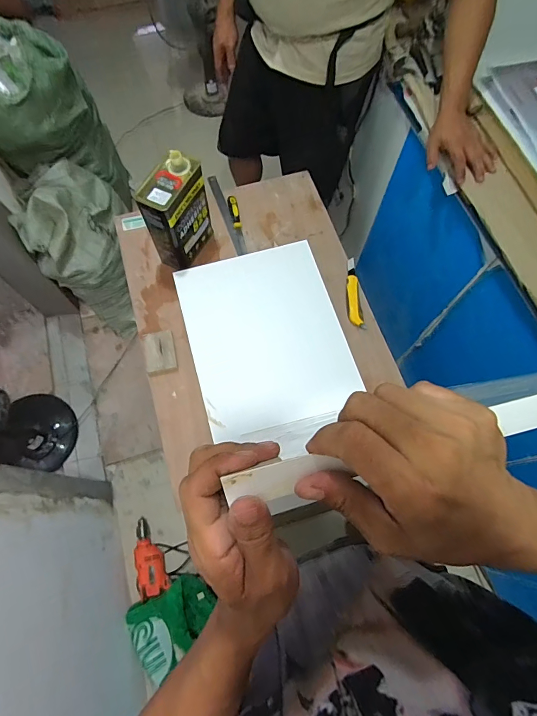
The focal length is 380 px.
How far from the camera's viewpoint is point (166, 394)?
37.42 inches

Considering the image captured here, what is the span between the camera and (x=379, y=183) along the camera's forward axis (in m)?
1.24

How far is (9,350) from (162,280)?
2.719 ft

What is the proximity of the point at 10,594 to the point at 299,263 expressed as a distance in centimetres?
93.9

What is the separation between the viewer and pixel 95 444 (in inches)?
54.90

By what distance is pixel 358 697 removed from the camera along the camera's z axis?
241mm

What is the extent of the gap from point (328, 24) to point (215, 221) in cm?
52.8

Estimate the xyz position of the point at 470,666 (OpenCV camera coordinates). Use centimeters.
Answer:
(12.5, 19.1, 23.7)

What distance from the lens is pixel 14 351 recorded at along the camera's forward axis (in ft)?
4.79

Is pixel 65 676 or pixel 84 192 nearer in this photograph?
pixel 65 676

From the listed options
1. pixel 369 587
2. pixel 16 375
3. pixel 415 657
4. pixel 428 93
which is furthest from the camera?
pixel 16 375

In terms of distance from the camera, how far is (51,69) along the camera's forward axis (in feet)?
3.43

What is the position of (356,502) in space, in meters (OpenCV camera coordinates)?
(0.049, 0.080, 0.210)

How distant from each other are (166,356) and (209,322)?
0.14 metres

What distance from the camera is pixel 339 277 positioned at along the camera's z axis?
1051 mm

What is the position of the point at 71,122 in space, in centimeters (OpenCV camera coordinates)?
(-60.2, -72.1, 117.0)

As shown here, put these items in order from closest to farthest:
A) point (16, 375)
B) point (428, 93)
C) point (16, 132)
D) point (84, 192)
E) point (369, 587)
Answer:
point (369, 587), point (428, 93), point (16, 132), point (84, 192), point (16, 375)

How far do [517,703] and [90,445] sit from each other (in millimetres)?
1420

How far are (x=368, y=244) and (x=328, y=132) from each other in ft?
1.44

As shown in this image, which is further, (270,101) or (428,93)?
(270,101)

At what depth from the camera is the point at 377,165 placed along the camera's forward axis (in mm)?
1218

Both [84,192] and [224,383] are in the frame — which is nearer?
[224,383]

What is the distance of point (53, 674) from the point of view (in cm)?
74.8
